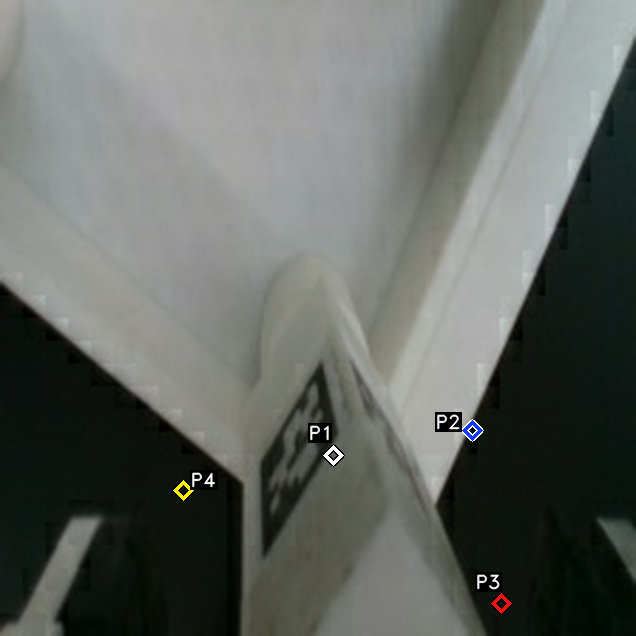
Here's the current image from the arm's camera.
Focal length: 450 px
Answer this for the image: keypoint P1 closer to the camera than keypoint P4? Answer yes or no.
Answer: Yes.
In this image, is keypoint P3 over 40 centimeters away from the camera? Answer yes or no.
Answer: No.
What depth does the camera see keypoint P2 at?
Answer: 17.6 centimeters.
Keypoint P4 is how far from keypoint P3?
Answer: 13.7 centimeters.
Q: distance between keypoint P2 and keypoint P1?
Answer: 11.1 centimeters.
